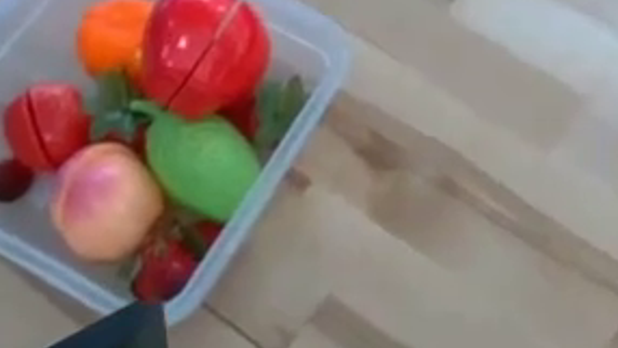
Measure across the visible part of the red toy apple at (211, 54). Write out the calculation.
Physical size ~ 5.5 cm
Edge pixels: (146, 38), (265, 68)
Apparent size = sqrt((265 - 146)**2 + (68 - 38)**2) = 123 px
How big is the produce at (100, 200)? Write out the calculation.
Physical size ~ 5.1 cm
Edge pixels: (65, 166), (142, 242)
Apparent size = sqrt((142 - 65)**2 + (242 - 166)**2) = 108 px
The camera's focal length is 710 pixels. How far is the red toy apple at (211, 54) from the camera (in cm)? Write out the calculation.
Distance from the camera = focal length * physical size / apparent size = 710 * 5.5 / 123 = 31.7 cm
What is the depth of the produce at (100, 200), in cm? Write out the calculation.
Distance from the camera = focal length * physical size / apparent size = 710 * 5.1 / 108 = 33.5 cm
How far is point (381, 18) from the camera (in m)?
0.417
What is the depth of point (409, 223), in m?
0.371
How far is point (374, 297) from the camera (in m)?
0.357
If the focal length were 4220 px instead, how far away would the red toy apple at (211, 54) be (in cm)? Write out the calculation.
Distance from the camera = focal length * physical size / apparent size = 4220 * 5.5 / 123 = 188.7 cm
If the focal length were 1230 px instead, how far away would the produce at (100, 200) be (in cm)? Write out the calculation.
Distance from the camera = focal length * physical size / apparent size = 1230 * 5.1 / 108 = 58.1 cm
